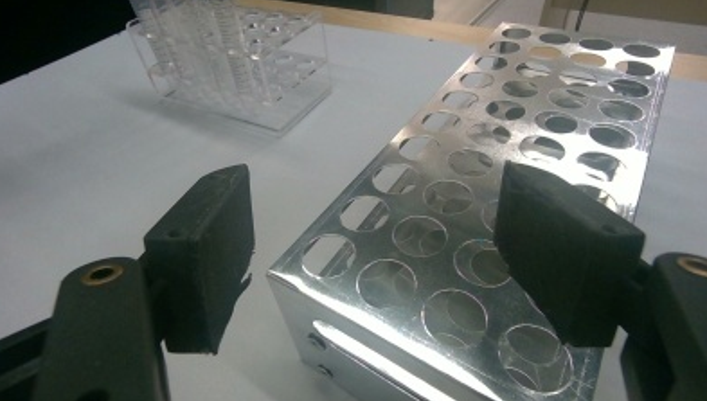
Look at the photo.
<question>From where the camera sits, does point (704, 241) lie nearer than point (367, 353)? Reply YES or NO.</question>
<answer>NO</answer>
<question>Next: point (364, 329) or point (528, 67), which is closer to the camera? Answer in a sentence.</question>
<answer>Measured from the camera, the closer of point (364, 329) and point (528, 67) is point (364, 329).</answer>
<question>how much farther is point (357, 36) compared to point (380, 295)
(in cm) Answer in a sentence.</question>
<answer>Relative to point (380, 295), point (357, 36) is further back by 32.1 cm.</answer>
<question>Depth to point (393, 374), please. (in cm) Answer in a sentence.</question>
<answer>The distance from the camera to point (393, 374) is 13.2 cm.</answer>
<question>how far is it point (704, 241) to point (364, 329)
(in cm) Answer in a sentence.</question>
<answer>The straight-line distance between point (704, 241) and point (364, 329) is 21.7 cm.</answer>
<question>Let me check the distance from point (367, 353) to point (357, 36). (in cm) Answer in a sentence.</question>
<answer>The Euclidean distance from point (367, 353) to point (357, 36) measures 39.6 cm.</answer>
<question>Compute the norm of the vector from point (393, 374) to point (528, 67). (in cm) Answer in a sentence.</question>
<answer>The straight-line distance between point (393, 374) and point (528, 67) is 18.3 cm.</answer>
